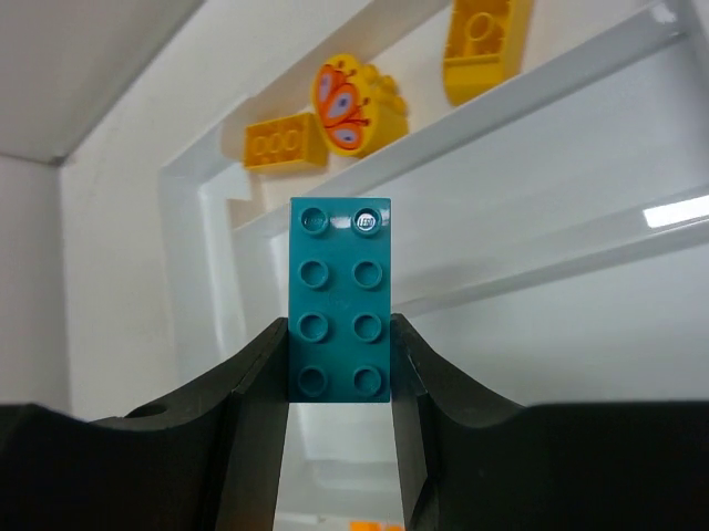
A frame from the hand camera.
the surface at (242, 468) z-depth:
80 millimeters
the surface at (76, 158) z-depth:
614 millimeters
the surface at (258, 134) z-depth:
307 millimeters
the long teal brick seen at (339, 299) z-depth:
132 millimeters
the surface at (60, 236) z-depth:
648 millimeters
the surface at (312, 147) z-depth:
275 millimeters
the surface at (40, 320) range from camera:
657 millimeters
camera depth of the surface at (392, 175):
253 millimeters
